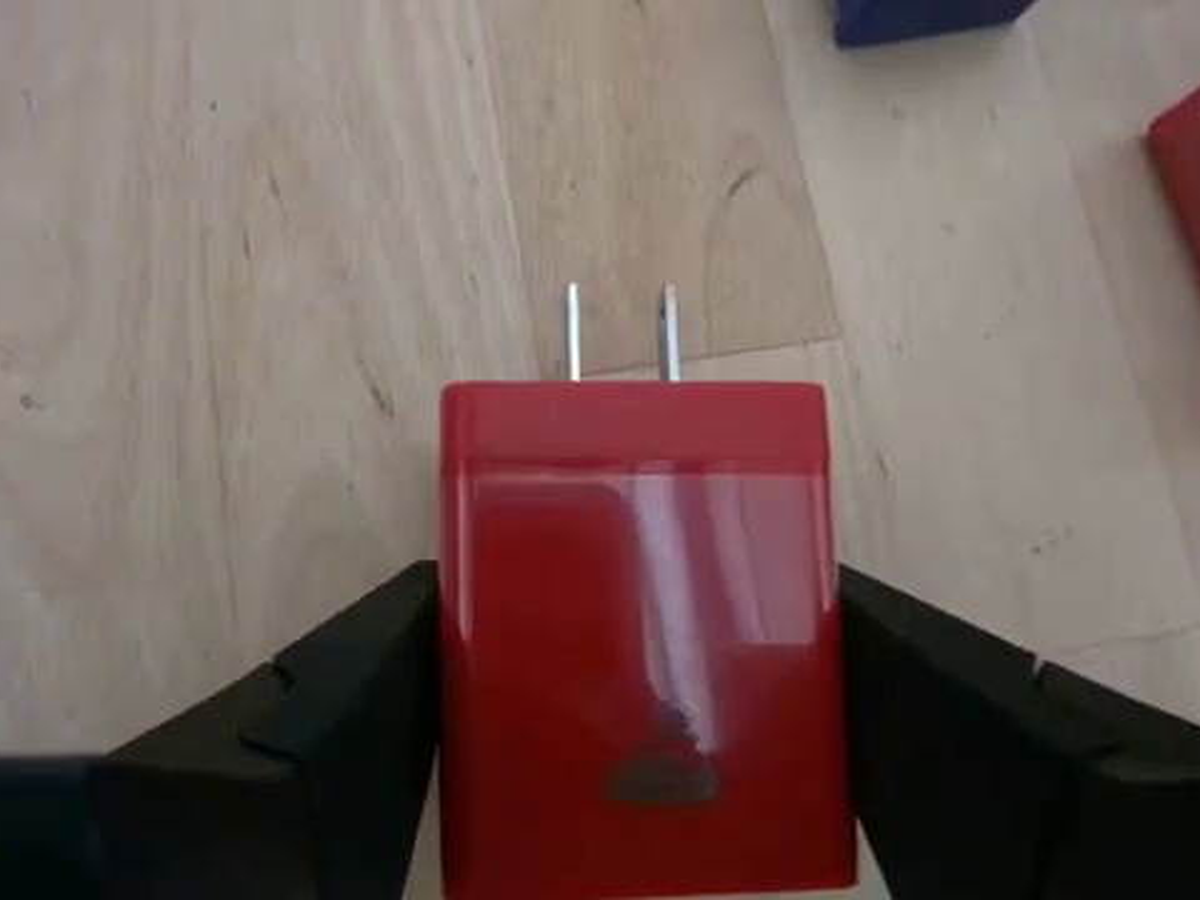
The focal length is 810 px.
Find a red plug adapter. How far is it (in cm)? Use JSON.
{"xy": [643, 741], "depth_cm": 8.0}
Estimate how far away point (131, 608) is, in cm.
10.3
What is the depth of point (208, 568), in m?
0.105
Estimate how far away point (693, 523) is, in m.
0.084
